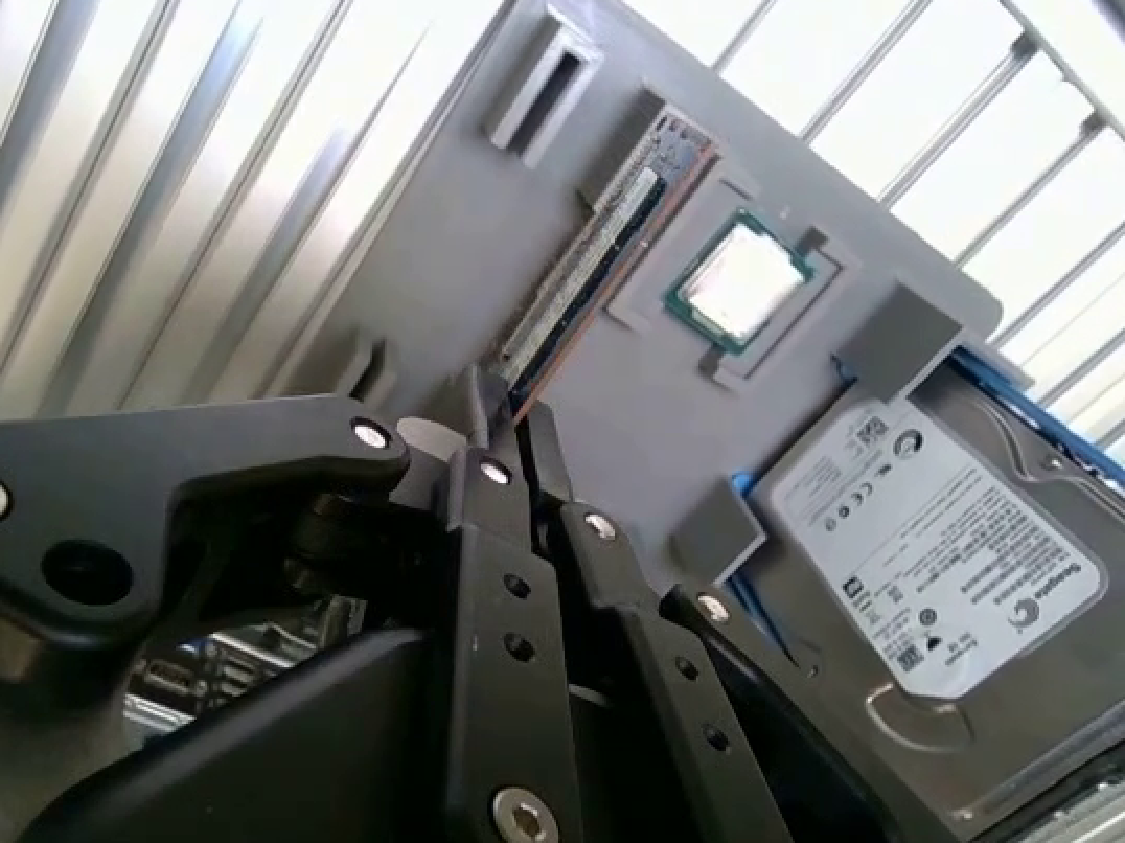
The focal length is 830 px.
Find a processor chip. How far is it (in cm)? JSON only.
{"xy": [730, 291], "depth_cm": 26.8}
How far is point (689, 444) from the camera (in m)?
0.311
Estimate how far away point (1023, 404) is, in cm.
24.0
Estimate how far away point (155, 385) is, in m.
0.288
